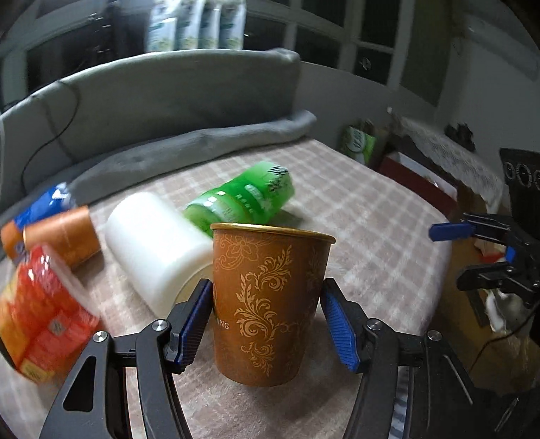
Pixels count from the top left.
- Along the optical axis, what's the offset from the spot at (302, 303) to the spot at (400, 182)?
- 549 mm
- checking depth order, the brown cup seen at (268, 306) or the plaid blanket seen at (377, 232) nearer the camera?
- the brown cup
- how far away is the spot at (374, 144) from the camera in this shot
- 653 mm
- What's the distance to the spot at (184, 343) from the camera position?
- 67 mm
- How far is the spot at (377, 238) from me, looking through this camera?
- 252 mm
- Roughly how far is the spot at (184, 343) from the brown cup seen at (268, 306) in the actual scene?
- 39 mm
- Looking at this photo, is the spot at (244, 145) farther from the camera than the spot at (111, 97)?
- yes
